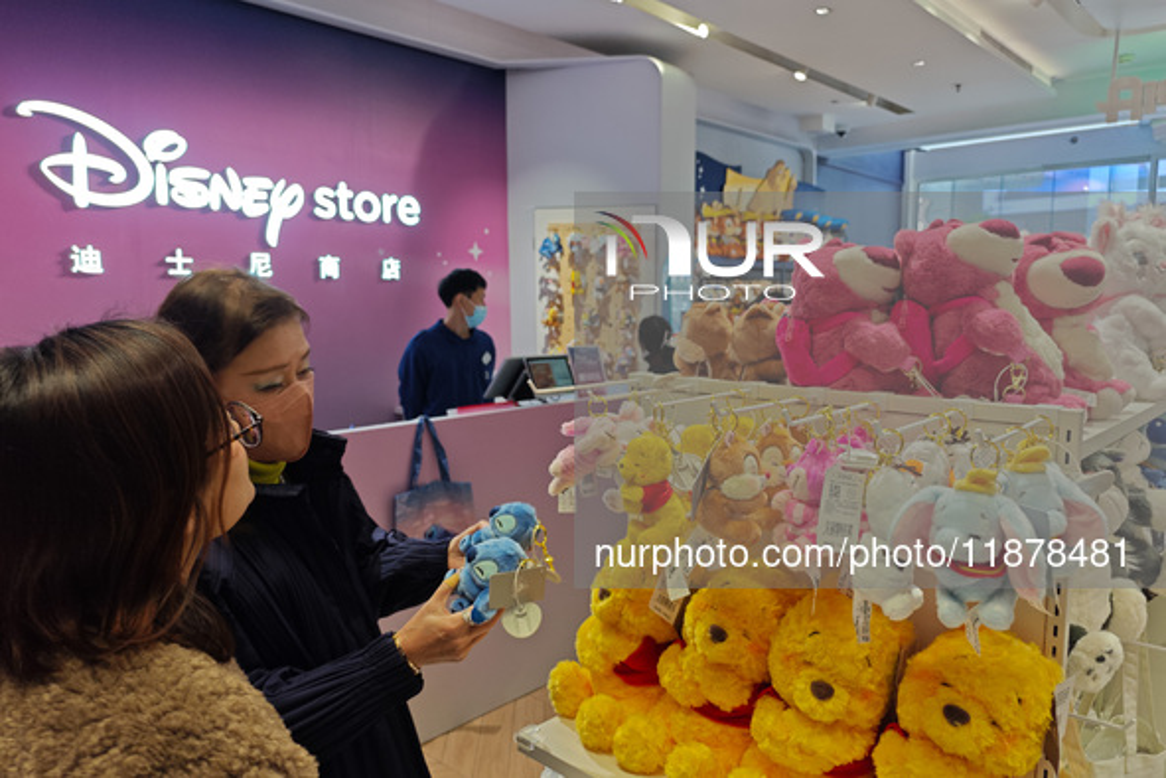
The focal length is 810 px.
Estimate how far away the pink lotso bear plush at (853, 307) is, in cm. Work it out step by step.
Opposite edges: (844, 242), (844, 389)
Actual size ~ 22.2 cm
Size in the image = 389 - 242 = 147 px
Distance from the camera = focal length * actual size / size in the image = 810 * 22.2 / 147 = 122.3 cm
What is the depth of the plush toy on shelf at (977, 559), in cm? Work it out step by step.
Opposite edges: (920, 490), (1008, 629)
Actual size ~ 20.7 cm
Size in the image = sqrt((1008 - 920)**2 + (629 - 490)**2) = 165 px
Distance from the camera = focal length * actual size / size in the image = 810 * 20.7 / 165 = 101.6 cm
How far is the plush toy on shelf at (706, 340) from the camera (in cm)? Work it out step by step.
Opposite edges: (706, 302), (706, 377)
Actual size ~ 12.0 cm
Size in the image = 377 - 302 = 75 px
Distance from the camera = focal length * actual size / size in the image = 810 * 12.0 / 75 = 129.6 cm
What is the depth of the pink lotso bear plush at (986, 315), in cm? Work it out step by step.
Opposite edges: (898, 232), (1086, 405)
Actual size ~ 37.4 cm
Size in the image = sqrt((1086 - 898)**2 + (405 - 232)**2) = 255 px
Distance from the camera = focal length * actual size / size in the image = 810 * 37.4 / 255 = 118.8 cm
